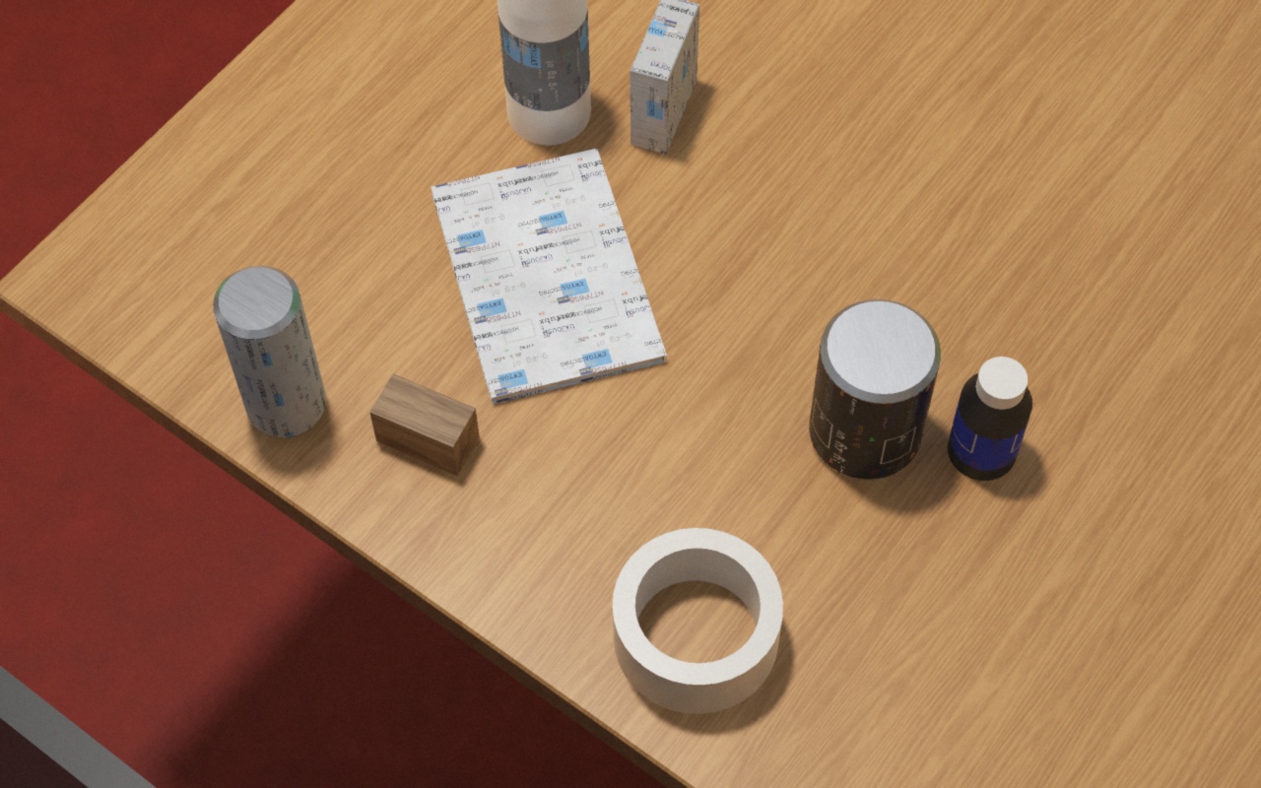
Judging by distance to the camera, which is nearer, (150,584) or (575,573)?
(575,573)

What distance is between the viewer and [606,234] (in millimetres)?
1492

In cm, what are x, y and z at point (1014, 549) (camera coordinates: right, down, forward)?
(24.4, 9.9, 138.5)

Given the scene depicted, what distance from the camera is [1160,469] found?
4.633ft

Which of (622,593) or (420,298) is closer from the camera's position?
(622,593)

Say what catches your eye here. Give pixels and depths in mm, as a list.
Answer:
- bottle (990, 420): 1347 mm
- box (664, 74): 1464 mm

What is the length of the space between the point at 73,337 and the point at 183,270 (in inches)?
3.43

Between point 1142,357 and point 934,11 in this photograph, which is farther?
point 934,11

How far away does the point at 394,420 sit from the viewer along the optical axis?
1.387 metres

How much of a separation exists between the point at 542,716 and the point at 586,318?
70.8 centimetres

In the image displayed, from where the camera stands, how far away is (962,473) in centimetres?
141.0

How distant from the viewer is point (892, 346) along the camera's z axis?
4.366 ft

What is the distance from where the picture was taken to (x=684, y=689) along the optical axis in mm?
1297

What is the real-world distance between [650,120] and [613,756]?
75.8 centimetres

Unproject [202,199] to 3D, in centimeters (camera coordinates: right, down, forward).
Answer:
(-29.9, -13.6, 151.9)

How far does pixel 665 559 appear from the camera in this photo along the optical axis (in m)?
1.335

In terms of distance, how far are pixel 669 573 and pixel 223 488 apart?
3.079ft

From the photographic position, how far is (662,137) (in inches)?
59.83
